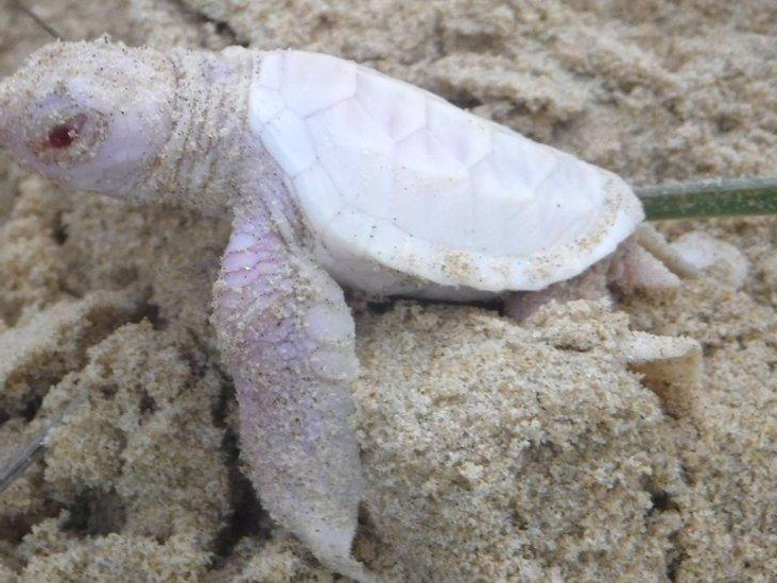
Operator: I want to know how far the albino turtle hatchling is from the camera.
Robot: 14.5 cm.
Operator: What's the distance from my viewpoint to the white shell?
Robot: 14.7 cm.
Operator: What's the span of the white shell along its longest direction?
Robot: 4.3 cm.
